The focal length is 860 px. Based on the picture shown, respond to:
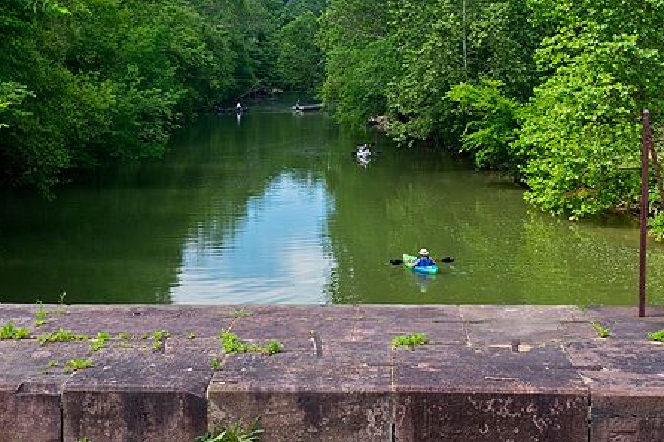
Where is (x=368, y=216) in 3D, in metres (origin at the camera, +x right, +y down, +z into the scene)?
(1.04, -0.14, 24.94)

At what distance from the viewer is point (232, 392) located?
4081 millimetres

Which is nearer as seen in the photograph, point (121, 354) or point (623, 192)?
point (121, 354)

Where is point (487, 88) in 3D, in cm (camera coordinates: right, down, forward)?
(539, -461, 2991)

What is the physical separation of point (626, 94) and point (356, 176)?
15.5m

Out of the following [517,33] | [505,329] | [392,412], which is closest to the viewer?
[392,412]

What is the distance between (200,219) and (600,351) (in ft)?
66.2

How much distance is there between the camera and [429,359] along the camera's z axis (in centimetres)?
450

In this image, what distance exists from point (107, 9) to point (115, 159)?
24.8 feet

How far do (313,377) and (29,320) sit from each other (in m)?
2.13

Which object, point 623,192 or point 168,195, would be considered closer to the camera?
point 623,192

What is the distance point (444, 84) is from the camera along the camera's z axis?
1271 inches

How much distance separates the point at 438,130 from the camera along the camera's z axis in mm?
37541

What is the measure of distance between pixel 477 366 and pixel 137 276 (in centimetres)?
1417

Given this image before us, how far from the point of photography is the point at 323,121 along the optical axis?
2634 inches

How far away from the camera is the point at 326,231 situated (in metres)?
23.0

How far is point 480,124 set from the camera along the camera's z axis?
30513 mm

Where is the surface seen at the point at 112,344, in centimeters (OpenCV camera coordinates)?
(-121, 68, 478)

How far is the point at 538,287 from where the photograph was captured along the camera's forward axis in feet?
55.0

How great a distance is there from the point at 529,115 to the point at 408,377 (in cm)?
2281

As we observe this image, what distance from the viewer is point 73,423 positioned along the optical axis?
13.5 feet

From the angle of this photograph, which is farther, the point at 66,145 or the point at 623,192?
the point at 66,145

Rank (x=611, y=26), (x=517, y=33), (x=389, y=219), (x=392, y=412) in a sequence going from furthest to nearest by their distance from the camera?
(x=517, y=33), (x=389, y=219), (x=611, y=26), (x=392, y=412)
